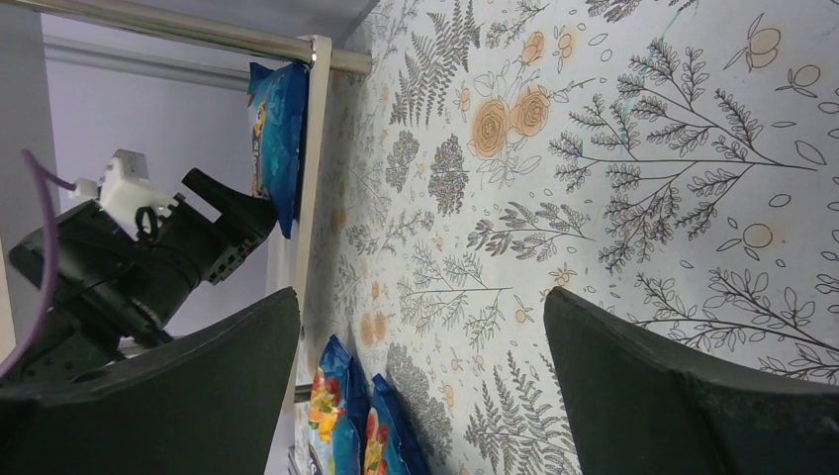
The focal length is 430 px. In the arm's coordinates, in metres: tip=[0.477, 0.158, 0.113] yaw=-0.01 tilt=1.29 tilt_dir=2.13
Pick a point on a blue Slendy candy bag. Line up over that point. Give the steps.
Blue Slendy candy bag: at (392, 452)
Where the gripper would land: (624, 288)
Offset right in the picture ≈ -0.201 m
Offset up in the picture ≈ -0.141 m
Picture right, in the arm's axes = (cos(yaw), sin(yaw)) = (cos(-0.01), sin(-0.01)) = (1.000, -0.010)
Picture up, in the arm's axes = (-sin(yaw), cos(yaw)) = (0.010, 1.000)
Move = offset right * picture right + offset up * picture up = -0.201 * (1.000, -0.010) + (-0.141) * (0.010, 1.000) = (-0.202, -0.139) m
Target = tip + move = (0.477, 0.158) + (-0.202, -0.139) = (0.275, 0.019) m
Distance to move = sqrt((-0.202)^2 + (-0.139)^2) = 0.245 m
Lined up to begin with (within 0.02 m)? 0.245 >= 0.02, so no
